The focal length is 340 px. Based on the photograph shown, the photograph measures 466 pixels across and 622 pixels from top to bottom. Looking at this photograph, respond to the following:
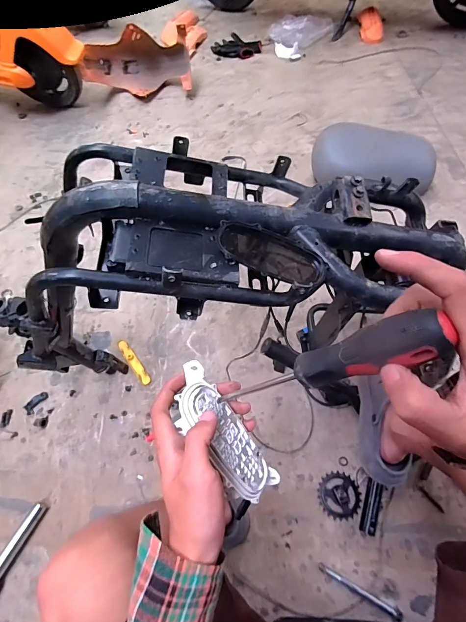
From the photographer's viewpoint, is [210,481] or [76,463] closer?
[210,481]

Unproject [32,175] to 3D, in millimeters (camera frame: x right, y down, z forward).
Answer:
(-761, -513, 1295)

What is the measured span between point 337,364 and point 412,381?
51 mm

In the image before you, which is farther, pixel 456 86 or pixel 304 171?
pixel 456 86

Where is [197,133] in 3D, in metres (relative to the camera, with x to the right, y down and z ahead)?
(-0.137, -0.692, 1.329)

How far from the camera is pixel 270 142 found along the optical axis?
1264 millimetres

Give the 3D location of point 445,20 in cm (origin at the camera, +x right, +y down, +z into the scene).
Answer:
(97.4, -132.6, 156.1)

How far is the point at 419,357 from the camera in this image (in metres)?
0.198

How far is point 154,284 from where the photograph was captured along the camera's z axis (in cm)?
35.9

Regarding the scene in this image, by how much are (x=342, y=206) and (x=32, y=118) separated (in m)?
1.593

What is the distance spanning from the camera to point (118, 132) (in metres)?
1.375

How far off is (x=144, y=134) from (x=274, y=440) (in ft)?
4.073

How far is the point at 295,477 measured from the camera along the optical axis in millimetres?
729

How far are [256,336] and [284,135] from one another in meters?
0.821

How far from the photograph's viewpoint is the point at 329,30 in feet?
5.287

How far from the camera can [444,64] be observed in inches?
58.24

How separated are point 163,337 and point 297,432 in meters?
0.417

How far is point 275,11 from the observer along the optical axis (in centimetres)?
183.7

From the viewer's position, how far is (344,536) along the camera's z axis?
672 millimetres

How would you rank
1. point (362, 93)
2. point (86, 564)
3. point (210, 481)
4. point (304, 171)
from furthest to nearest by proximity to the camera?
1. point (362, 93)
2. point (304, 171)
3. point (86, 564)
4. point (210, 481)

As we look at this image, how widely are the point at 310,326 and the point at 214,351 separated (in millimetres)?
258

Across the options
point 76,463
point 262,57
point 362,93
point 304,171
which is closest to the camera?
point 76,463

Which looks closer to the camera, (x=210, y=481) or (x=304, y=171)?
(x=210, y=481)
